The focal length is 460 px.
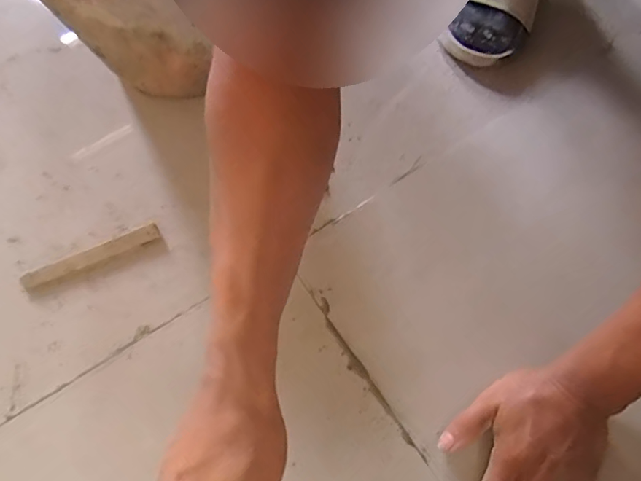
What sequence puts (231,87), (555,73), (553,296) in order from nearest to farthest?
(231,87), (553,296), (555,73)

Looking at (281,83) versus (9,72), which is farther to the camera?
(9,72)

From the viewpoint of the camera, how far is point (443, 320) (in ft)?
1.418

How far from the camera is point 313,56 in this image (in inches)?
10.79

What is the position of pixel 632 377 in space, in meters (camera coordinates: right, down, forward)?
(0.221, 0.098, 0.327)

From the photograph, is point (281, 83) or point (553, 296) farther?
point (553, 296)

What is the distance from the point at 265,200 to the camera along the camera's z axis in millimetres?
256

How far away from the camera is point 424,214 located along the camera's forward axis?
0.476 metres

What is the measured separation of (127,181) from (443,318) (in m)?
0.355

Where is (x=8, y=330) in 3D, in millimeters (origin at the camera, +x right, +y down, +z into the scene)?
(-297, 86, 425)

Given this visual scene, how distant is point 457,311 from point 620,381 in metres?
0.139

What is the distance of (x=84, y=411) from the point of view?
0.397 metres

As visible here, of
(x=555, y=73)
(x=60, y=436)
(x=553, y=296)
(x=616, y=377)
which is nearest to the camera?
(x=616, y=377)

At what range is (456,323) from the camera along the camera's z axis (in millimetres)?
430

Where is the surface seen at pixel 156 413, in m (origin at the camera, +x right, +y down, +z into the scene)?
(-0.144, 0.153, 0.392)

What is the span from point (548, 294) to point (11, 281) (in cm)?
52.0

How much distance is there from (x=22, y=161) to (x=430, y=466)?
1.698ft

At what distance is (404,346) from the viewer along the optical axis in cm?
42.2

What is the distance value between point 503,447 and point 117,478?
317mm

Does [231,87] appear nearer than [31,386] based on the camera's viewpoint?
Yes

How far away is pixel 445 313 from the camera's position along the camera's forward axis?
43.4cm

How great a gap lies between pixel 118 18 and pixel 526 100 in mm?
418

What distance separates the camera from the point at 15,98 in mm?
533
